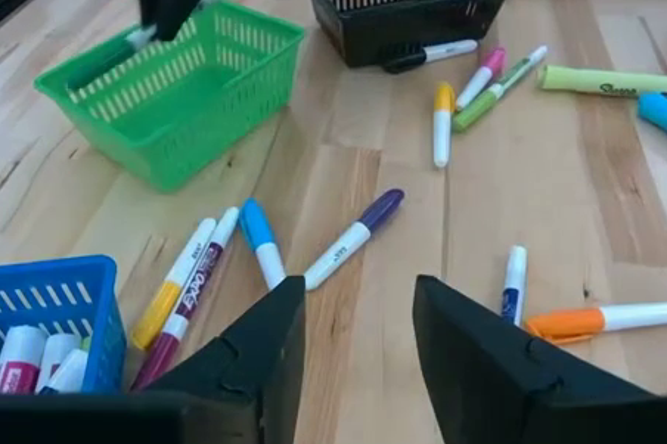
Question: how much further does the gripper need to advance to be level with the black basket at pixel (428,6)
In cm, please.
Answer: 30.8 cm.

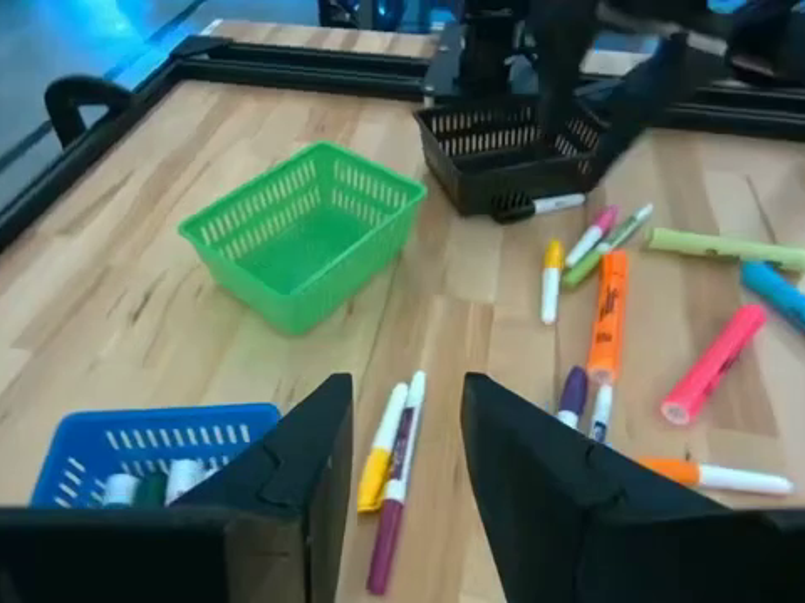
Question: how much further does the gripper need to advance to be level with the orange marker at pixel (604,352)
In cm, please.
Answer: 22.3 cm.

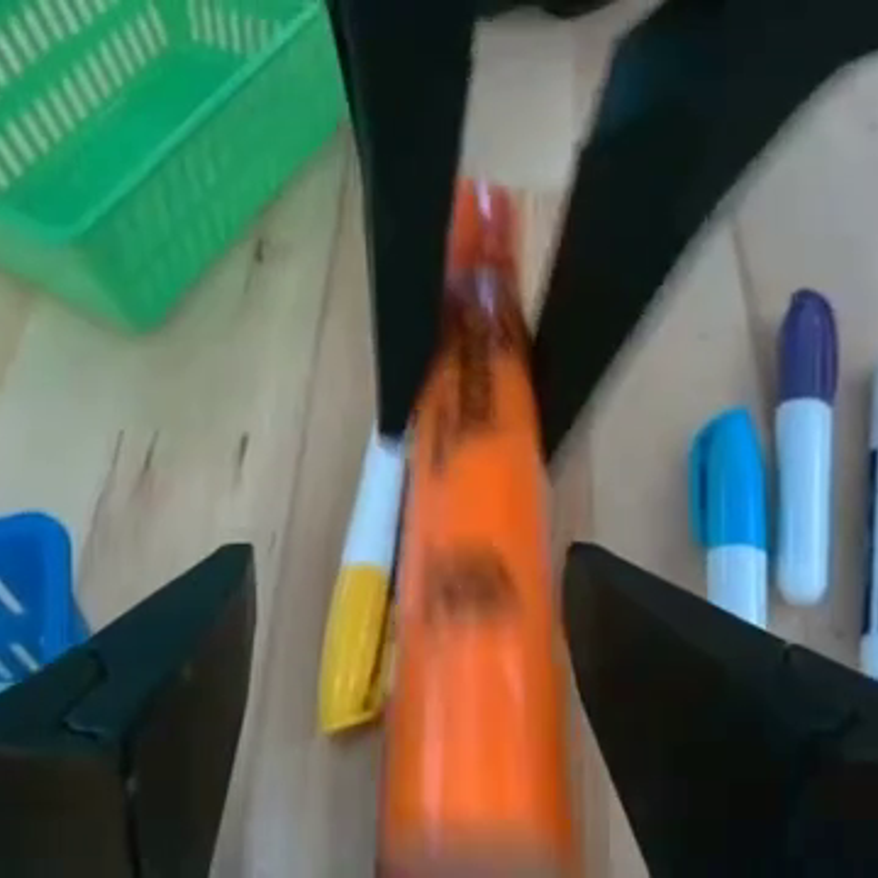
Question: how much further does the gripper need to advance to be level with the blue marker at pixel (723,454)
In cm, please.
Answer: 8.1 cm.

